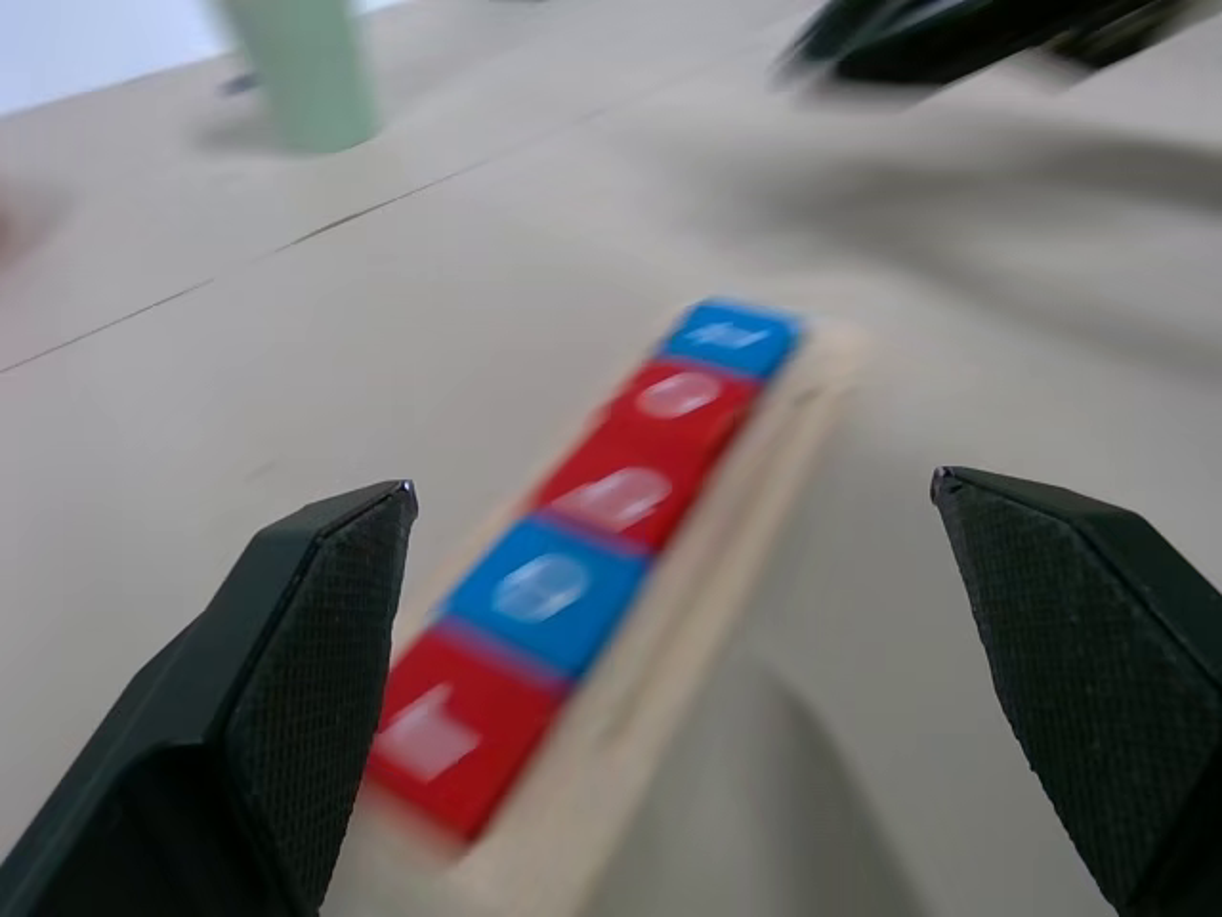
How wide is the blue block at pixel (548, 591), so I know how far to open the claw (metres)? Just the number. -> 0.031
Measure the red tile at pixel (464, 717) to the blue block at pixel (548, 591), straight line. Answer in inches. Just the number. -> 1.2
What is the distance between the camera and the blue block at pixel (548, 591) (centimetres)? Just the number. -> 14.9
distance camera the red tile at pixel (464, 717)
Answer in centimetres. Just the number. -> 13.0
